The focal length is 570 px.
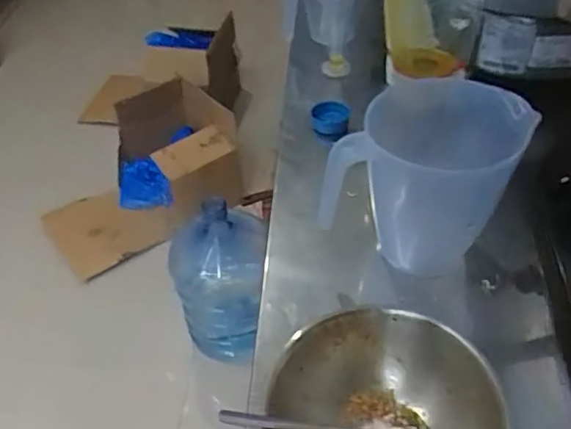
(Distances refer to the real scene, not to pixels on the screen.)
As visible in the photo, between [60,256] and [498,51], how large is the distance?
1577 mm

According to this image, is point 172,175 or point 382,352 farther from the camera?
point 172,175

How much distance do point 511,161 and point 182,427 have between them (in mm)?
1330

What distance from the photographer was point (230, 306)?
4.734ft

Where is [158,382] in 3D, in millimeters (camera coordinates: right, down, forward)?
(-382, 503, 1706)

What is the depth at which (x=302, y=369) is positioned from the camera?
51.1 centimetres

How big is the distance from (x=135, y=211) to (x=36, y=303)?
0.488 meters

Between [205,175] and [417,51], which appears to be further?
[205,175]

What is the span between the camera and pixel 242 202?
5.637ft

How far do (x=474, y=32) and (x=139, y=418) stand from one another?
140.2 cm

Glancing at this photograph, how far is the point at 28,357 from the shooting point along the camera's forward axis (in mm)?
1955

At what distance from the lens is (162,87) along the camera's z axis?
1959mm

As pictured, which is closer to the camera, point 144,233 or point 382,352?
point 382,352

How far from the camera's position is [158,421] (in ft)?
5.388

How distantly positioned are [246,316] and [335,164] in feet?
2.832

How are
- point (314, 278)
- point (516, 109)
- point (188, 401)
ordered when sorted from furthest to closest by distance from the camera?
1. point (188, 401)
2. point (314, 278)
3. point (516, 109)

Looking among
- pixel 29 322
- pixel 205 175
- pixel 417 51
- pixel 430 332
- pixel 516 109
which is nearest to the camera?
pixel 430 332

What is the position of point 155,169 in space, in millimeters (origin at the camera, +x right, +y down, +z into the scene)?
(-452, -157, 1981)

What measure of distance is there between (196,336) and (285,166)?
69.0 centimetres

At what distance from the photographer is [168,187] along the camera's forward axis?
192.4 centimetres

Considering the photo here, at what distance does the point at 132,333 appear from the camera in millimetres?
1810

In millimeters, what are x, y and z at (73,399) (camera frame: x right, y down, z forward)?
(-657, 573, 1764)

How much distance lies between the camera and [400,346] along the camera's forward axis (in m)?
0.536
